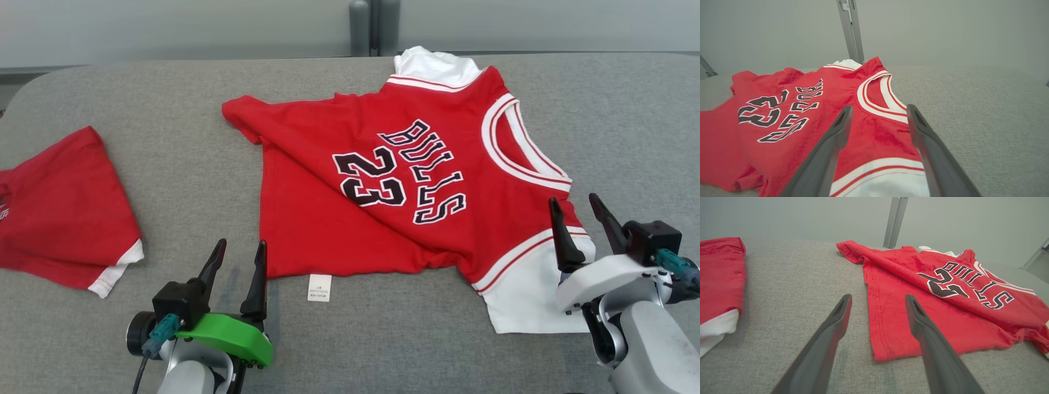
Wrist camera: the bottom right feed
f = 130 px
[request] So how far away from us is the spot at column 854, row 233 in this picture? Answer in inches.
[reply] 25.3
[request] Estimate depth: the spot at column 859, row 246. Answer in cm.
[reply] 27.2
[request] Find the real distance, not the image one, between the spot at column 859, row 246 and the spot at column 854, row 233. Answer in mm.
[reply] 420
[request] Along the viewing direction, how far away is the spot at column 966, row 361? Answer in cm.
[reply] 15.6
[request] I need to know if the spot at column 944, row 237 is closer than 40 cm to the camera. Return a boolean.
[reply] false
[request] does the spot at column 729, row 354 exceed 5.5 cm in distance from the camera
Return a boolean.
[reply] true
